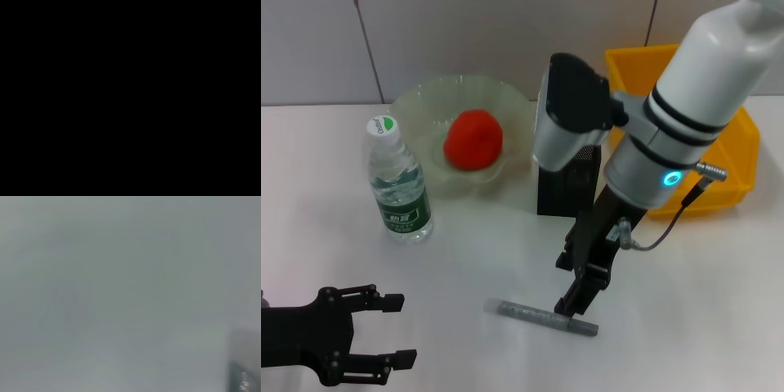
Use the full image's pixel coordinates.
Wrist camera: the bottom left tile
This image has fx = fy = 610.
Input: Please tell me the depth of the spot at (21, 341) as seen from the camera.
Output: 0.29 metres
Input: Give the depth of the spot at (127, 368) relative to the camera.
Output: 0.28 metres
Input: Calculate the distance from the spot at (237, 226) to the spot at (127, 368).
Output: 0.09 metres
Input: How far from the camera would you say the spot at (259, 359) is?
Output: 0.27 metres
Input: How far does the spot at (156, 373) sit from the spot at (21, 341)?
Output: 0.07 metres
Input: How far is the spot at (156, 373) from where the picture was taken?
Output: 0.28 metres
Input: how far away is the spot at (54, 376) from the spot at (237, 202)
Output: 0.12 metres
